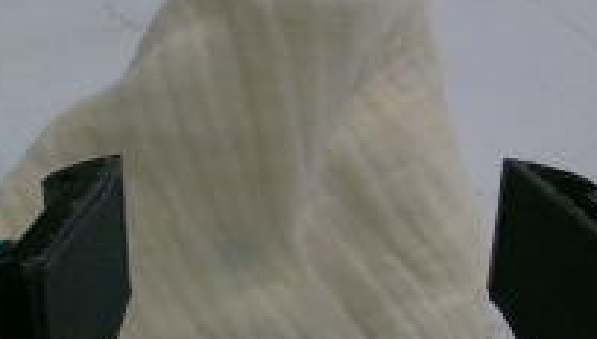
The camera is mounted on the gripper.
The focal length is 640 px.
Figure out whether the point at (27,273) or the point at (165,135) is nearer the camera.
The point at (27,273)

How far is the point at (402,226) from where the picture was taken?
6.6 inches

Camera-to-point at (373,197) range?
6.5 inches

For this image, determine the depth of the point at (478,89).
11.4 inches

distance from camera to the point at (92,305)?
3.2 inches

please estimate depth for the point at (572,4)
14.0 inches

